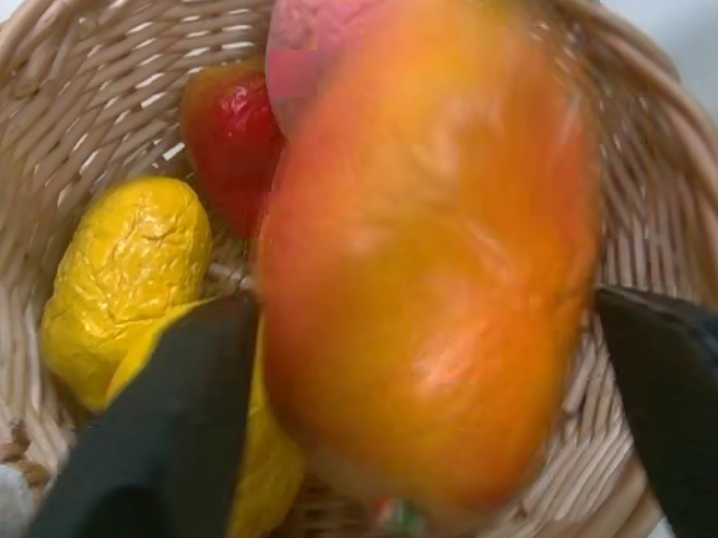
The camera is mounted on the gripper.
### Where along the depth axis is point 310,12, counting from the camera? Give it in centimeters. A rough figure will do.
Around 15 cm.

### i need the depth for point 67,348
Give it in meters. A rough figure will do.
Close to 0.15 m.

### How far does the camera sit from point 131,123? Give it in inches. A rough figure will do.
I'd say 8 in.

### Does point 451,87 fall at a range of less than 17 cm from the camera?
Yes.

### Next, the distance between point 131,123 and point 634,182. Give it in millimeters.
They're about 162 mm apart.

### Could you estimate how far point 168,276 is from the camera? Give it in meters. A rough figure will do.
Somewhere near 0.17 m.

